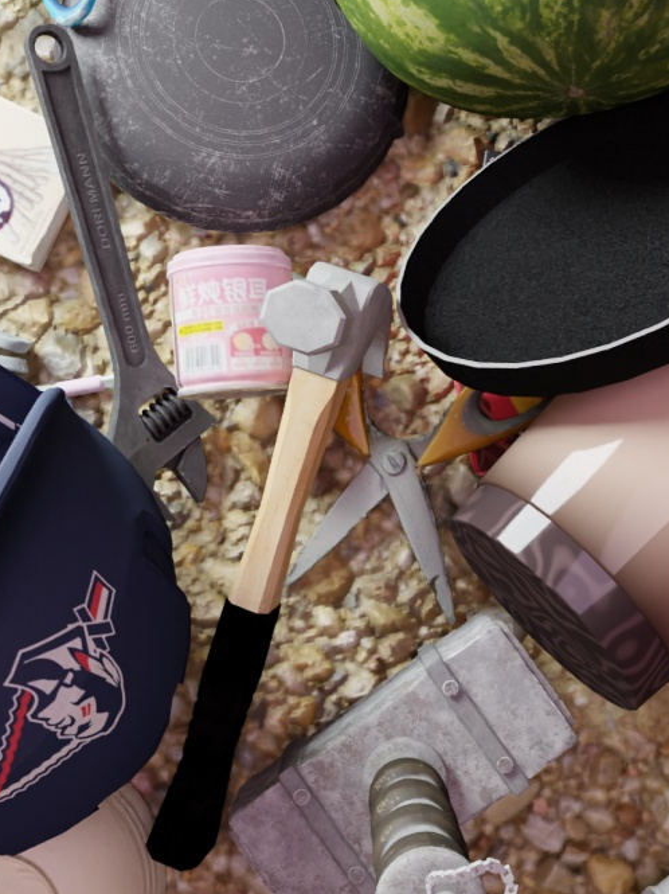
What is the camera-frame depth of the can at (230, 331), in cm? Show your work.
Opposite edges: (229, 245), (229, 397)
True size across the view ≈ 8.2 cm
Size in the image = 397 − 245 = 152 px
Focal length ≈ 1230 px
Distance = focal length × true size / size in the image = 1230 × 8.2 / 152 = 66.4 cm
